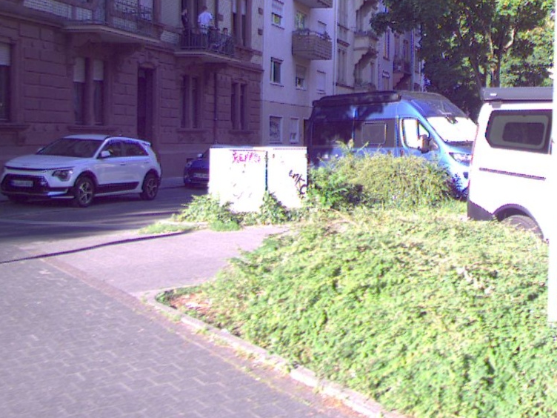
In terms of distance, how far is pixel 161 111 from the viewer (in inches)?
1074

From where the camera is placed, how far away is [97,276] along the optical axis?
745 cm

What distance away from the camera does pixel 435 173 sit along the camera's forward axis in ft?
46.3

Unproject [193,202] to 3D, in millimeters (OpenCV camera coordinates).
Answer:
(-1278, -104, 11671)

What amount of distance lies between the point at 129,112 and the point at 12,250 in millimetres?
17057

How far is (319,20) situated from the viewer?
43.6 metres

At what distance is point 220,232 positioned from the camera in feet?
34.3

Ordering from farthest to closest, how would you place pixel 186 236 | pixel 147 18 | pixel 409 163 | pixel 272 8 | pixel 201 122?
pixel 272 8 → pixel 201 122 → pixel 147 18 → pixel 409 163 → pixel 186 236

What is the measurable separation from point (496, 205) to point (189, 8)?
22723 mm

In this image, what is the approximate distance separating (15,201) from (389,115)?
27.8 ft

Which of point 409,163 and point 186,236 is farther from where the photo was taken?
point 409,163

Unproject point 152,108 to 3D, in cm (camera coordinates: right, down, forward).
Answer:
(-449, -353, 2715)

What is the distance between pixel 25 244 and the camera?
9210 millimetres

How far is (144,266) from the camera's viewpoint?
7999mm

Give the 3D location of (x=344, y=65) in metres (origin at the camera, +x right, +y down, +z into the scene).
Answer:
(4.46, -9.29, 48.73)

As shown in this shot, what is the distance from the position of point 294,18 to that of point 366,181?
87.9ft

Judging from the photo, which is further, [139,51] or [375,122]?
[139,51]

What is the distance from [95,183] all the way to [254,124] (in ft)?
60.9

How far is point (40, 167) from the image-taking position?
52.2 feet

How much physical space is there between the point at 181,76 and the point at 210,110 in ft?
10.00

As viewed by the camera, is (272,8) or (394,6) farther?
(272,8)

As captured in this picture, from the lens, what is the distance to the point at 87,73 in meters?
23.4

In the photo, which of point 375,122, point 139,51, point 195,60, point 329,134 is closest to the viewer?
point 375,122
